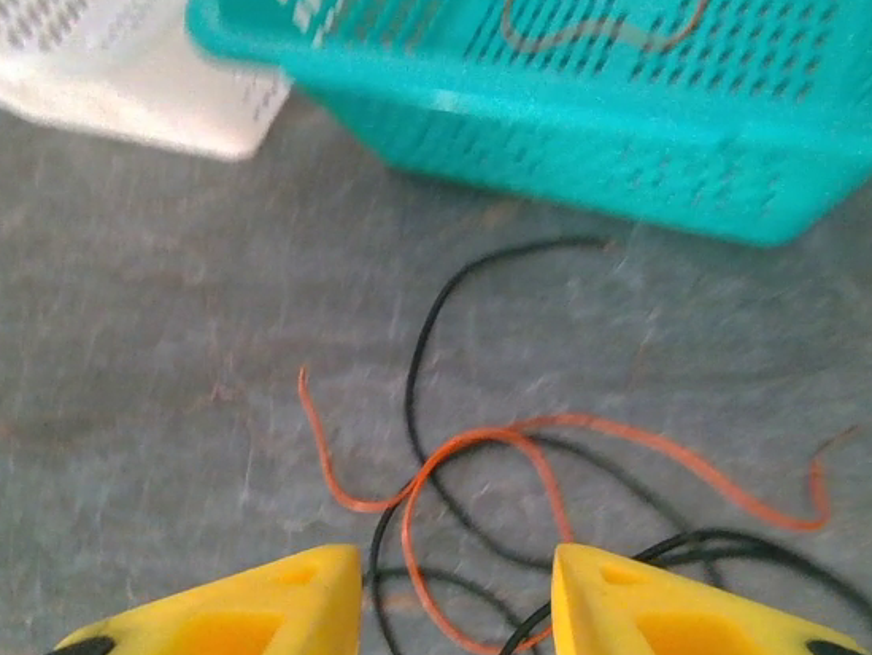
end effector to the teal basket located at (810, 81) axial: 22 cm.
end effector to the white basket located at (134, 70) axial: 19 cm.
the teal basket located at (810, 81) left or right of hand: Right.
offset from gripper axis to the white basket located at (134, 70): Left: 12 cm, up: 6 cm.
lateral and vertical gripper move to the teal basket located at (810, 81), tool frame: Right: 15 cm, up: 6 cm.
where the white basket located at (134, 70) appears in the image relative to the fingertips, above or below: Above.
